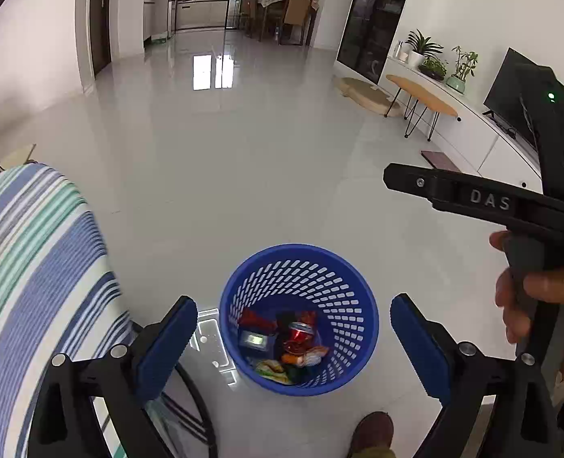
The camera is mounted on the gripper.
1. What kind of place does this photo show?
It shows an indoor room with a shiny, light grey floor.
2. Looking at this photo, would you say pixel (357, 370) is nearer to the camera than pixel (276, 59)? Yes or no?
yes
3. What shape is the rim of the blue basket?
The rim of the blue basket is round.
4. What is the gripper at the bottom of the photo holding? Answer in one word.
Nothing
